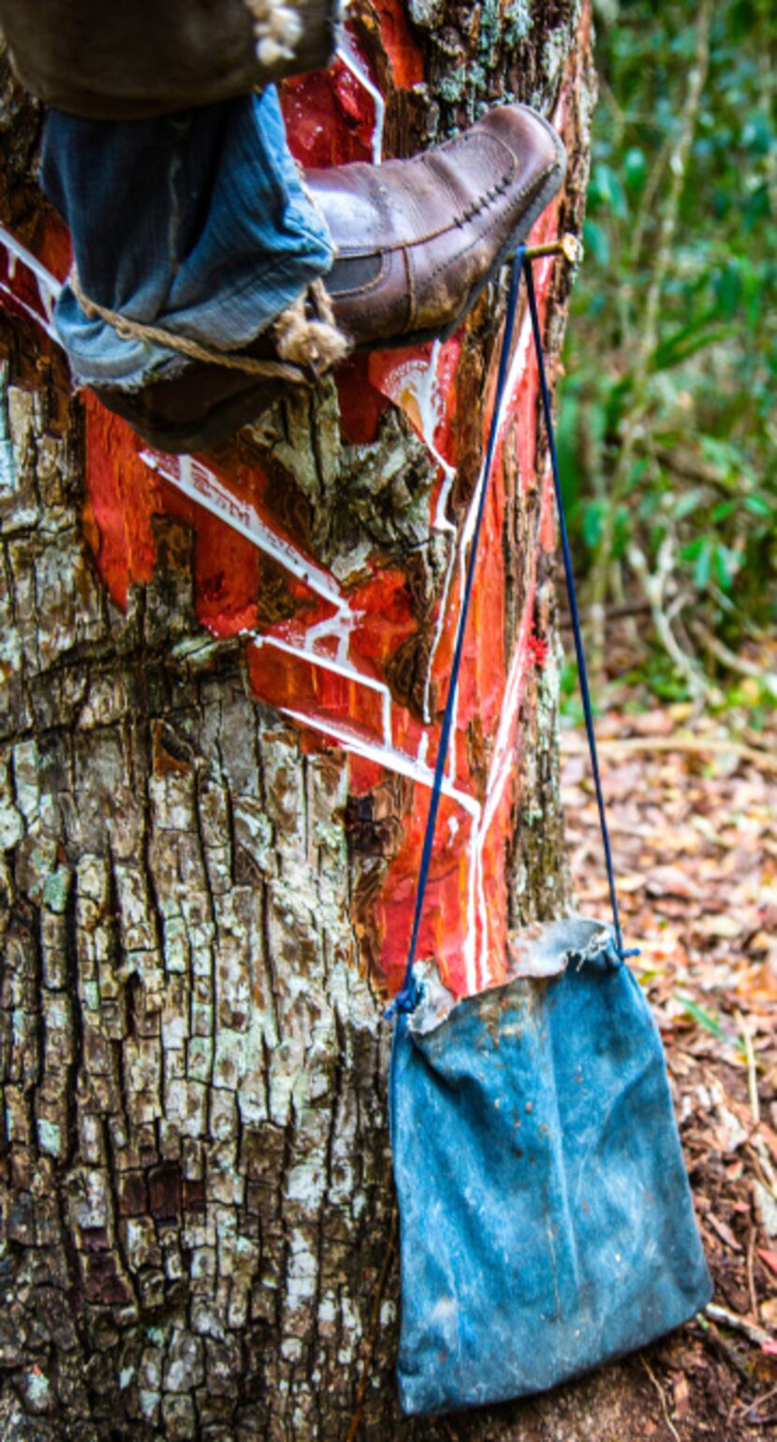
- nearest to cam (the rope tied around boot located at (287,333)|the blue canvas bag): The rope tied around boot.
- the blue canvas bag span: 71 cm.
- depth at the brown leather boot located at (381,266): 82 cm.
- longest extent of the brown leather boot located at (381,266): 26 cm.
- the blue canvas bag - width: 17 cm.
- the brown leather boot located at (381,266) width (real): 11 cm.
